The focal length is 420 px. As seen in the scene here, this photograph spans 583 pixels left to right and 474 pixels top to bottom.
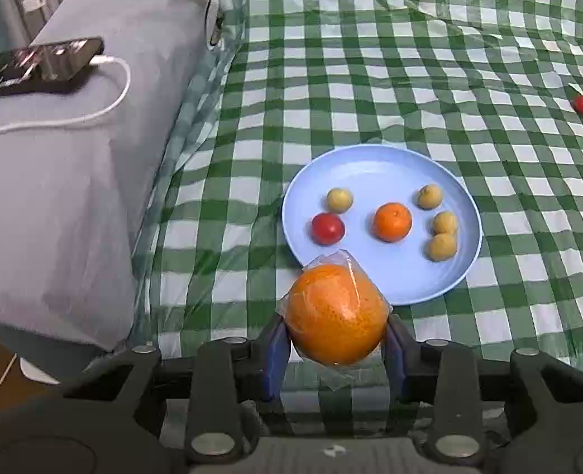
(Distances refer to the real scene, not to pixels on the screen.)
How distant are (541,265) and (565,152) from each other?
0.680 feet

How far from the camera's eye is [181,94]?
18.52 inches

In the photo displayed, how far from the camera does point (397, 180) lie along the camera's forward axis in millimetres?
435

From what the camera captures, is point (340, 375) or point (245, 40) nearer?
point (340, 375)

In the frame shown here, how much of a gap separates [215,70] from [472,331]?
463mm

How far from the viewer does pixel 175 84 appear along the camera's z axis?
451 millimetres

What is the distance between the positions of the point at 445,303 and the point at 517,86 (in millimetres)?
407

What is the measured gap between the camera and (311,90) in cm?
53.1

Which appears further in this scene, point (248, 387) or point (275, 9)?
point (275, 9)

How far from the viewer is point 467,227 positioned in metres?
0.38

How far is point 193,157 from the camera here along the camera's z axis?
18.18 inches

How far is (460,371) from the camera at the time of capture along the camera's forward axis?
82mm

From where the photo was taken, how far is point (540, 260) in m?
0.37

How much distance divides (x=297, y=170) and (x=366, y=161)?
0.08 meters

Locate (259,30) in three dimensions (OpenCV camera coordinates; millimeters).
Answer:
(-59, -338, 625)

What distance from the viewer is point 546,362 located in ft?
0.27

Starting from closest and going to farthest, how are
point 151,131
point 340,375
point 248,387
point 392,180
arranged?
point 248,387 < point 340,375 < point 151,131 < point 392,180

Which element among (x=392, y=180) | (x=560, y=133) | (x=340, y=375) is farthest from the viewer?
(x=560, y=133)

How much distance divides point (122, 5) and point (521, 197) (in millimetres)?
521

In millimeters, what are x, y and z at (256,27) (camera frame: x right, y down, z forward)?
(-65, -346, 627)

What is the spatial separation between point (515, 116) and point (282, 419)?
488 mm

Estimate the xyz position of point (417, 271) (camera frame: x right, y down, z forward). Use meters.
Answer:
(0.117, 0.033, 0.371)

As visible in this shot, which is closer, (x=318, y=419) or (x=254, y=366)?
(x=254, y=366)
